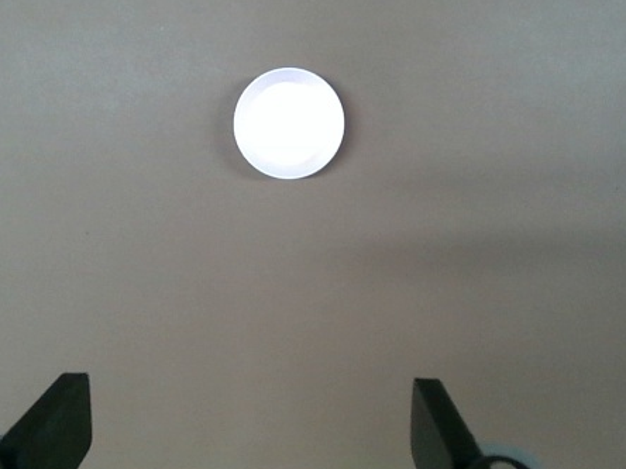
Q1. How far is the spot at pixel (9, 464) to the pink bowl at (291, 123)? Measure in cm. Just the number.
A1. 54.1

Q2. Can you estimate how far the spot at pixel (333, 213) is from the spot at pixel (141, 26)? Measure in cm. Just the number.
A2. 30.7

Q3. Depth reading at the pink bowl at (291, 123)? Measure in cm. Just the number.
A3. 62.3

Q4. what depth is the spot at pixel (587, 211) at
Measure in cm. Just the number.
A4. 65.8

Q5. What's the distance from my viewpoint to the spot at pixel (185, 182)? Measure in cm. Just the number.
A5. 63.4

